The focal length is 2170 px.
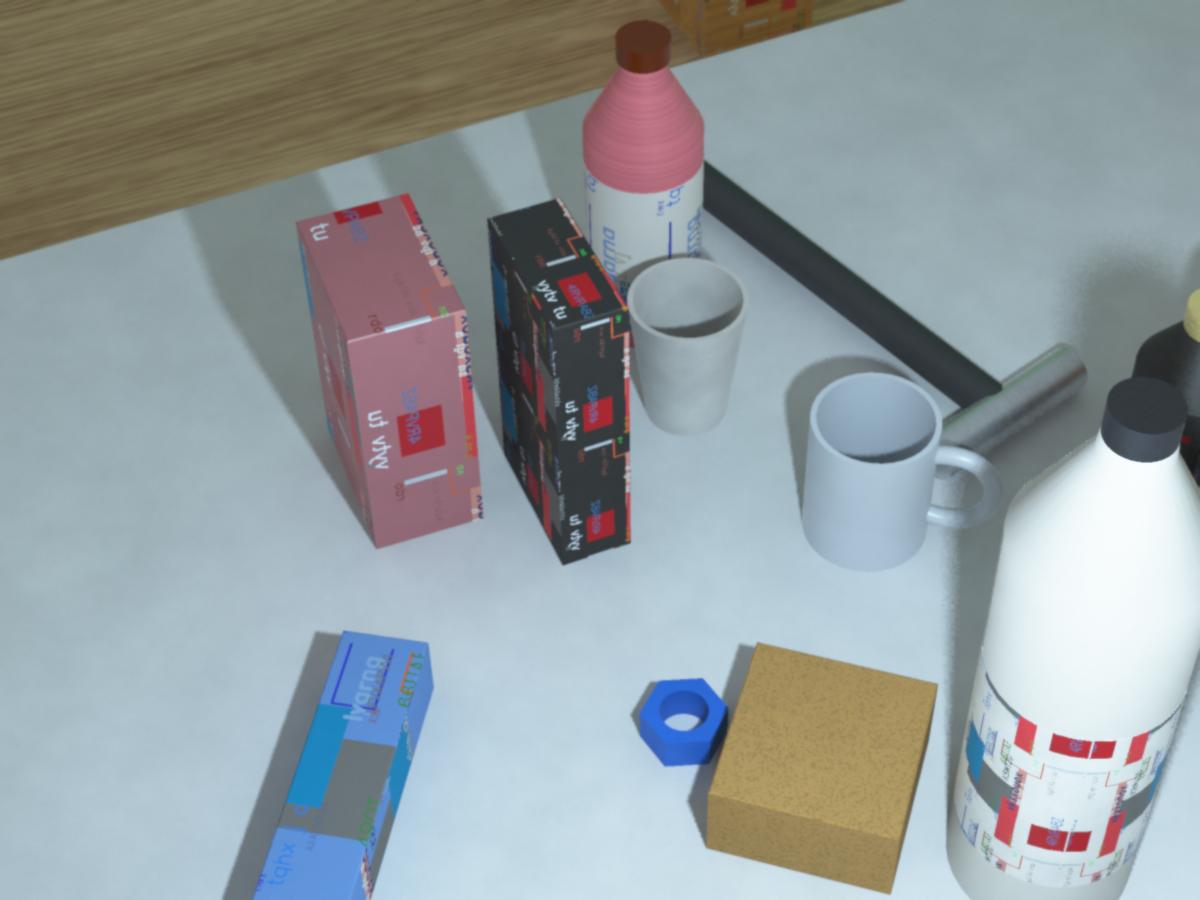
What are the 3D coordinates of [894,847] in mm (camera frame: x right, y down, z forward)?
(136, 183, 999)

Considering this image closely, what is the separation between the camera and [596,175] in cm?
120.0

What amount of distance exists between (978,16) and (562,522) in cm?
56.2

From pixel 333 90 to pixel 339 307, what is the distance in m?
1.519

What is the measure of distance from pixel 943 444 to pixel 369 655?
339mm

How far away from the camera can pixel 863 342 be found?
4.204ft

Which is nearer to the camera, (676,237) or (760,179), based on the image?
(676,237)

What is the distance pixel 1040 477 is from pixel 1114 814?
6.76 inches

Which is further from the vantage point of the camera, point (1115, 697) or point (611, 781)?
point (611, 781)

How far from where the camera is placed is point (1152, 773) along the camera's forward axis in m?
0.940

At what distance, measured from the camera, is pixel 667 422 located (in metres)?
1.227

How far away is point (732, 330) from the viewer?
1.171 meters

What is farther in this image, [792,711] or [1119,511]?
[792,711]

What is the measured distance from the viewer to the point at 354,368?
1076 mm

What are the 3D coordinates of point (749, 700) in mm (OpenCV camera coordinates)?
(72, 121, 1048)

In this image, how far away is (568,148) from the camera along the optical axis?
55.36 inches

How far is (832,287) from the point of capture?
1.283 m
